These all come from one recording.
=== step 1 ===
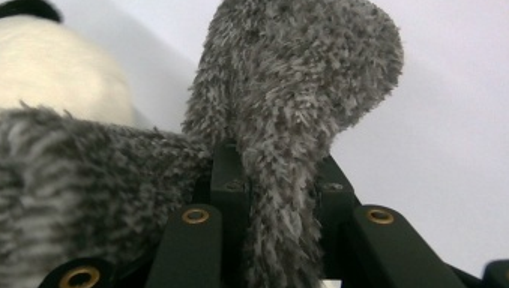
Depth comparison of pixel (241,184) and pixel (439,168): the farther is pixel (439,168).
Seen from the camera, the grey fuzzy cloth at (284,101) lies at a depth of nine centimetres.
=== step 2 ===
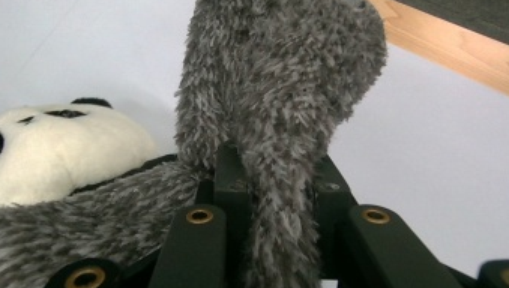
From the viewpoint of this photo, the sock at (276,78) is nine centimetres away.
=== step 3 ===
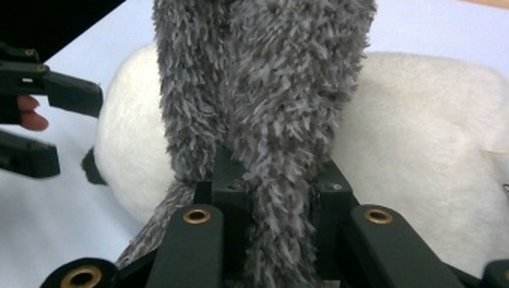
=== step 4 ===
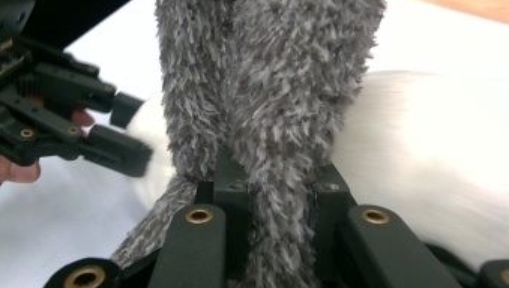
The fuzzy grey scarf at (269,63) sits nine centimetres from the camera.
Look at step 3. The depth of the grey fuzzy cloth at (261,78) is nine centimetres.
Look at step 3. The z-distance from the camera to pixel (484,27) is twenty-eight centimetres.
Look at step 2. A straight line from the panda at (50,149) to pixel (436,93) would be thirty centimetres long.
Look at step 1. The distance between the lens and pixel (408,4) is twenty-four centimetres.
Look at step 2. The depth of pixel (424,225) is twenty-six centimetres.
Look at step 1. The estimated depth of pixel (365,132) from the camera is twenty-two centimetres.
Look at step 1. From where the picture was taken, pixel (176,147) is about ten centimetres away.
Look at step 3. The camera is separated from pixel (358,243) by seven centimetres.
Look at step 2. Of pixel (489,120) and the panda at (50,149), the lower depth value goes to the panda at (50,149).
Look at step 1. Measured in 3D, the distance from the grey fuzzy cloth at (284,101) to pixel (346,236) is four centimetres.
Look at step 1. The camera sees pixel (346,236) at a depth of seven centimetres.
